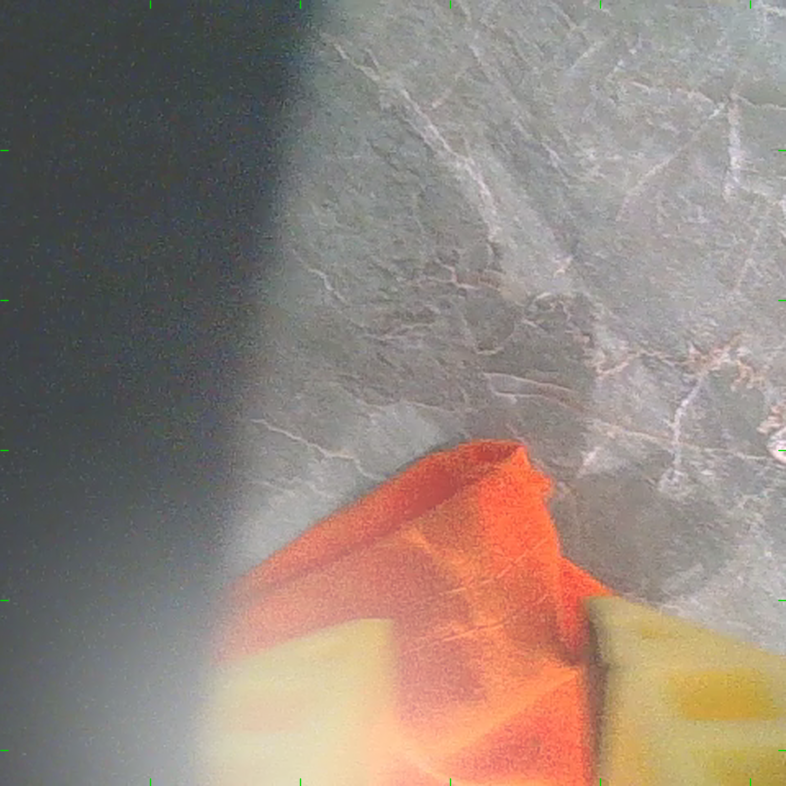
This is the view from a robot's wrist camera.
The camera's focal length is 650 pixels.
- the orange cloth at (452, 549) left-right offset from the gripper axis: left by 0.5 cm
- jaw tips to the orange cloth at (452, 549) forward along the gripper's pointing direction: 1.1 cm
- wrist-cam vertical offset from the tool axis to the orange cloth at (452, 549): up by 0.6 cm
